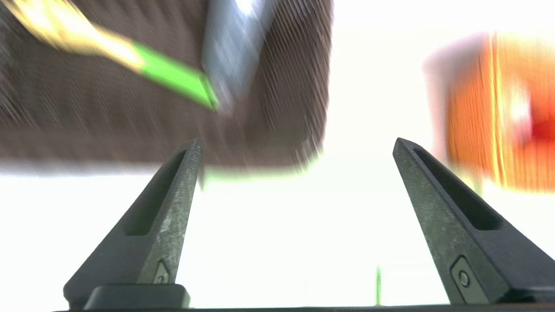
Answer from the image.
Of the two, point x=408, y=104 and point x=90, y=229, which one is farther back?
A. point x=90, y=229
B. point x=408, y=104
B
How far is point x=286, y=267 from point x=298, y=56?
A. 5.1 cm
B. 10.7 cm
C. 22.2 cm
C
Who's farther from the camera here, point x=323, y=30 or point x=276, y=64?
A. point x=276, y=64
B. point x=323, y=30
A
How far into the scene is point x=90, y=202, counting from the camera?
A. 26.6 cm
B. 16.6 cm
A
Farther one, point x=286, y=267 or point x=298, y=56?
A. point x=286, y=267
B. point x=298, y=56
A
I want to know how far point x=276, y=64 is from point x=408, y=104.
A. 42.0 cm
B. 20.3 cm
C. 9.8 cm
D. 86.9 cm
B
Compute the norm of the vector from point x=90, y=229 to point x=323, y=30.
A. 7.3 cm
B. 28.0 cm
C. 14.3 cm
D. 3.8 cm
B
